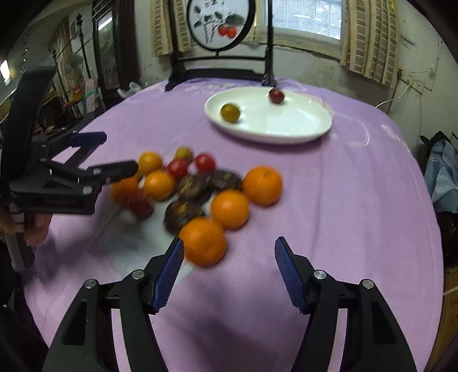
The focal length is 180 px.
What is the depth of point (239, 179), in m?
0.21
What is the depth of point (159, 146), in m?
0.29
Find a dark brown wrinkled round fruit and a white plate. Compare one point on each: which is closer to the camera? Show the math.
Dark brown wrinkled round fruit: pixel (180, 212), depth ≈ 17.3 cm
White plate: pixel (299, 120), depth ≈ 32.5 cm
Depths: 17.3 < 32.5
Closer to the camera: dark brown wrinkled round fruit
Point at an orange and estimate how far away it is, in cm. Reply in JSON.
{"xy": [202, 237], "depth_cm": 14.1}
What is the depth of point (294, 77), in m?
0.87
